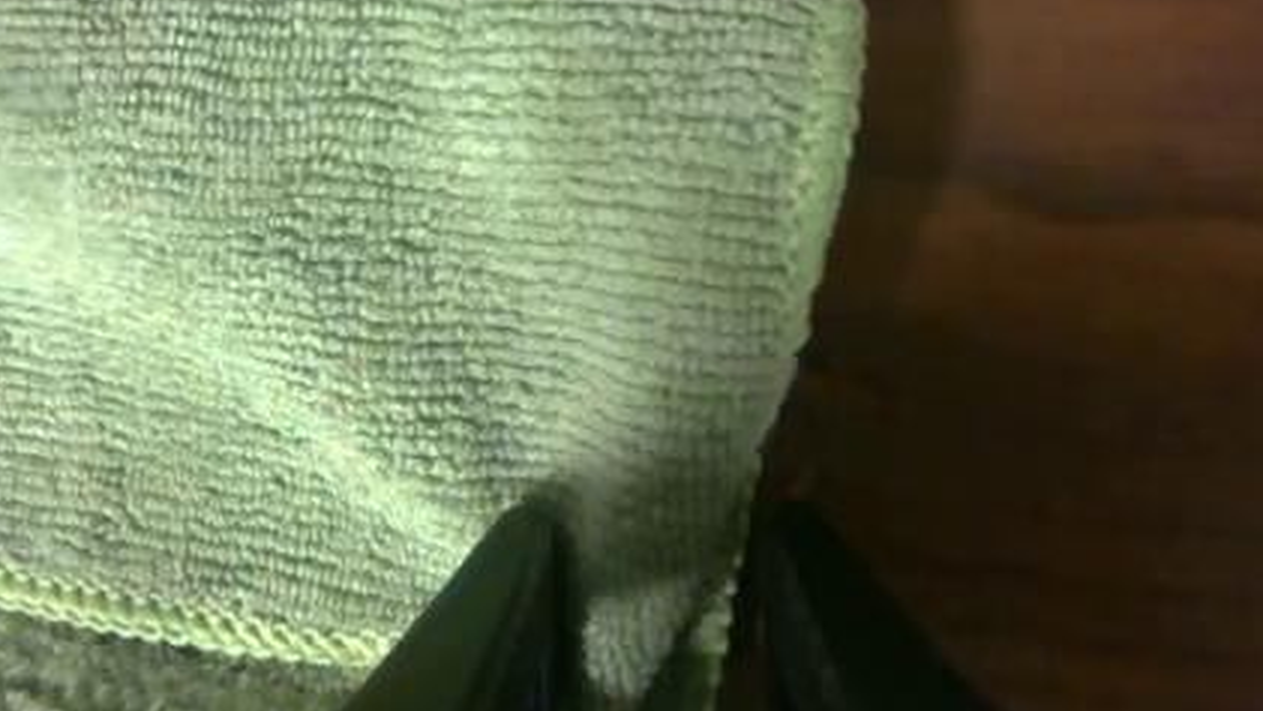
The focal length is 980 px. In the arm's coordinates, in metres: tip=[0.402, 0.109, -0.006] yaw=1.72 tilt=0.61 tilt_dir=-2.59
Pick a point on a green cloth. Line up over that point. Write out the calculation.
Green cloth: at (265, 199)
Going straight down, the gripper lands at: (643, 578)
Offset right in the image ≈ -0.038 m
Offset up in the image ≈ 0.037 m
Image right, in the arm's axes = (cos(yaw), sin(yaw)) = (cos(1.72), sin(1.72)) = (-0.149, 0.989)
Image up, in the arm's axes = (-sin(yaw), cos(yaw)) = (-0.989, -0.149)
Move = offset right × image right + offset up × image up = -0.038 × (-0.149, 0.989) + 0.037 × (-0.989, -0.149) = (-0.031, -0.043) m
Goal = tip + move = (0.402, 0.109) + (-0.031, -0.043) = (0.371, 0.066) m
Length of the move = √((-0.031)² + (-0.043)²) = 0.053 m
Lined up before the move (within 0.02 m)? 0.053 ≥ 0.02, so no
